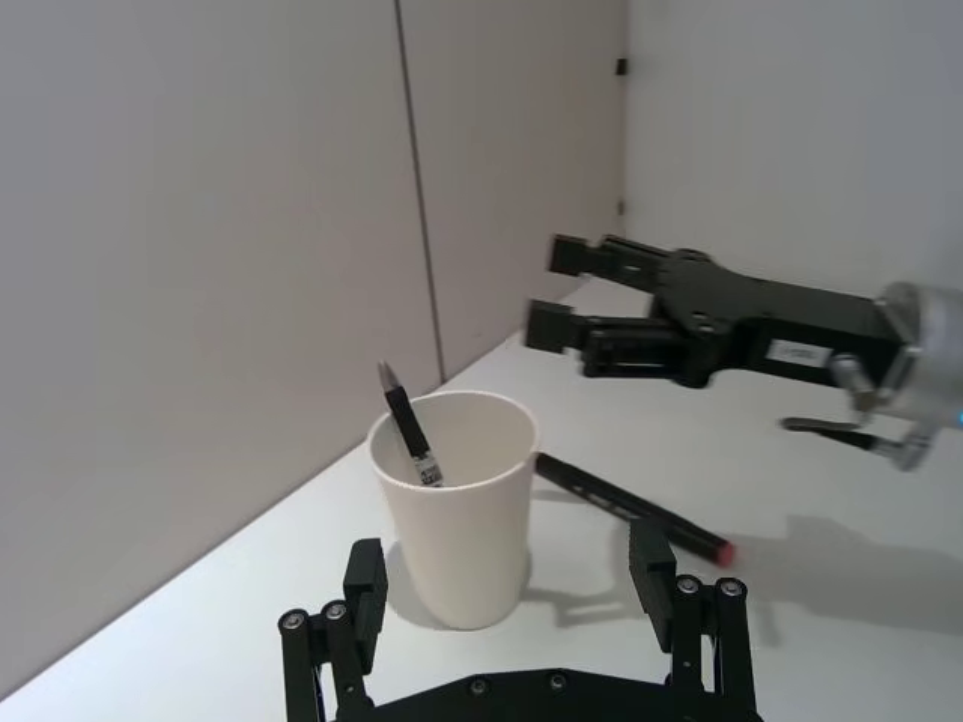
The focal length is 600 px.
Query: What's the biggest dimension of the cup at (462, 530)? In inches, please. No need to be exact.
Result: roughly 5 in
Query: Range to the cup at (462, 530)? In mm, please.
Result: roughly 287 mm
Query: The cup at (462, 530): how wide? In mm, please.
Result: roughly 70 mm
